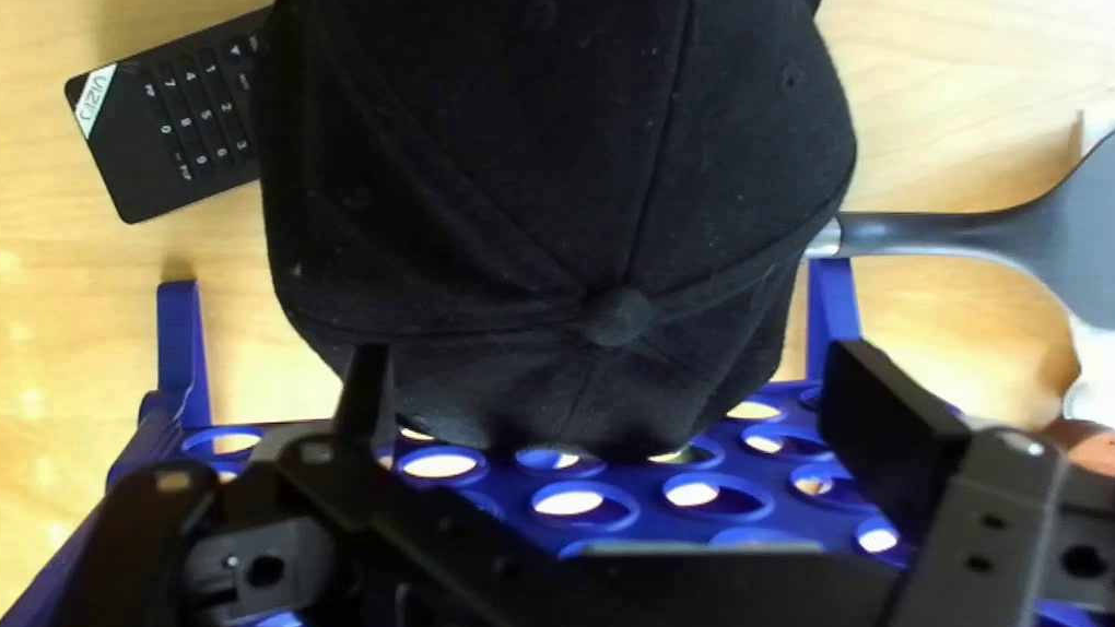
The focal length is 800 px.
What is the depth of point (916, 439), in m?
0.129
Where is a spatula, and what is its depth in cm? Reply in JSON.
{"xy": [1102, 217], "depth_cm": 29.7}
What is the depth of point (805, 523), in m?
0.199
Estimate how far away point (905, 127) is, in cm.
32.7
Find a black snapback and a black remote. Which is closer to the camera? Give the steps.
Black snapback: at (565, 114), depth: about 18.1 cm
Black remote: at (177, 130), depth: about 28.5 cm
Depths: 18.1 < 28.5
Answer: black snapback
